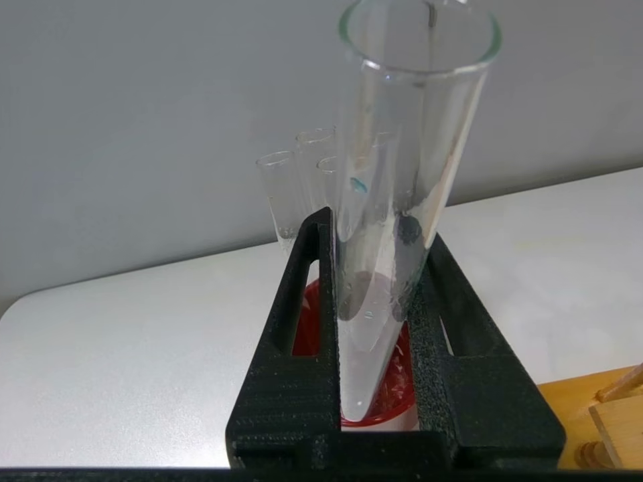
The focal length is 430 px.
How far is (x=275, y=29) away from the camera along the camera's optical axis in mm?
233

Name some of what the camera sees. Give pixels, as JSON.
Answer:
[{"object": "emptied slim clear glass tube", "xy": [382, 268]}]

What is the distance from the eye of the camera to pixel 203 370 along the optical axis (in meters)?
0.319

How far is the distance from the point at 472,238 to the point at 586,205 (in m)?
0.096

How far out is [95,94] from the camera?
9.81 inches

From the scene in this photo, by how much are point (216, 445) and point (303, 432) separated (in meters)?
0.251

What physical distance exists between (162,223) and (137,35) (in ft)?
0.511

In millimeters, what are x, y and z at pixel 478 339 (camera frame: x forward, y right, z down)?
(86, 31, 20)

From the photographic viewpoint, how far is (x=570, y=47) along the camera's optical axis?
0.860ft

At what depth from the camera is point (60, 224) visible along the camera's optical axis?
33.1cm

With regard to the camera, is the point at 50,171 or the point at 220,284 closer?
the point at 50,171

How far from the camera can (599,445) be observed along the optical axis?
0.223 meters

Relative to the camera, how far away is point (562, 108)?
0.301 m

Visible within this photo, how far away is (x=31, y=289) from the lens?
390 millimetres

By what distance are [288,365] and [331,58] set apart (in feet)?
0.705

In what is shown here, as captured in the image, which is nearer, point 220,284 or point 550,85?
point 550,85

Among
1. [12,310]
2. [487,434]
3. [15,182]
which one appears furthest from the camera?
[12,310]

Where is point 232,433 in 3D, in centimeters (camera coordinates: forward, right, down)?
(6.9, -1.4, 3.1)
